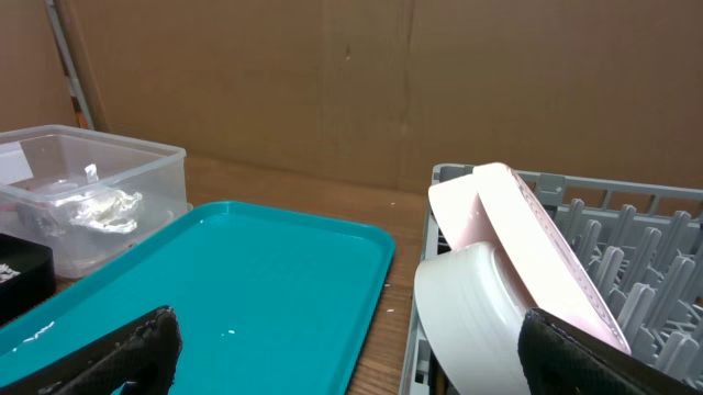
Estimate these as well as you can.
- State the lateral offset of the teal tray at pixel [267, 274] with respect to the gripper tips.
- Left 3.7 inches.
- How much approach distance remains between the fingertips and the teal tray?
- Approximately 10.3 inches.
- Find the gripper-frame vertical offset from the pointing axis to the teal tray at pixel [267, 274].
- Down 7.1 inches.
